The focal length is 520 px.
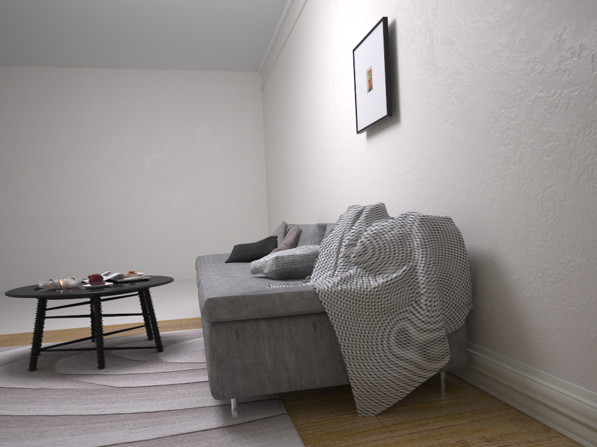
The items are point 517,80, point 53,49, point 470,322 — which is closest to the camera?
point 517,80

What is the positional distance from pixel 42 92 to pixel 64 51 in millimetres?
923

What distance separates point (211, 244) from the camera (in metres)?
8.02

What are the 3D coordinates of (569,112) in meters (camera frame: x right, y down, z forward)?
(0.80, -0.36, 1.66)

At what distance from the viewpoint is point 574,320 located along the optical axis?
168cm

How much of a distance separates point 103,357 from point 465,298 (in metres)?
1.96

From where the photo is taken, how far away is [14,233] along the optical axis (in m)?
7.36

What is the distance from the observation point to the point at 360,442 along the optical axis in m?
1.75

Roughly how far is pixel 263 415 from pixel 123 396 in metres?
0.74

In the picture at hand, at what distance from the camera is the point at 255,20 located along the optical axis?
614cm

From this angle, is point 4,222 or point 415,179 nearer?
point 415,179

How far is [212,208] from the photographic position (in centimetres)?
803

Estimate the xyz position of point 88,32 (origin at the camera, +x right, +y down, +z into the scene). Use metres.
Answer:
(-2.80, -2.33, 6.27)

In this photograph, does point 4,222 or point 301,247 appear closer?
point 301,247

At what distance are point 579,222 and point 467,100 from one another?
32.8 inches

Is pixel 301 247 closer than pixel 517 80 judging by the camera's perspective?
No

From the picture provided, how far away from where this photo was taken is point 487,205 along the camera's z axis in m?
2.14

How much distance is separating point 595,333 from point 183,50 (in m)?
6.70

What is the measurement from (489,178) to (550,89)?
47 cm

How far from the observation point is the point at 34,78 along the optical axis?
745 cm

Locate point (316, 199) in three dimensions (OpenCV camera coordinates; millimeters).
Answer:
(-28, -241, 5025)

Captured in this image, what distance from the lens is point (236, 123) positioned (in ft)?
26.7

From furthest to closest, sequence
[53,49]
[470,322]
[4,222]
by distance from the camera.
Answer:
[4,222] > [53,49] > [470,322]
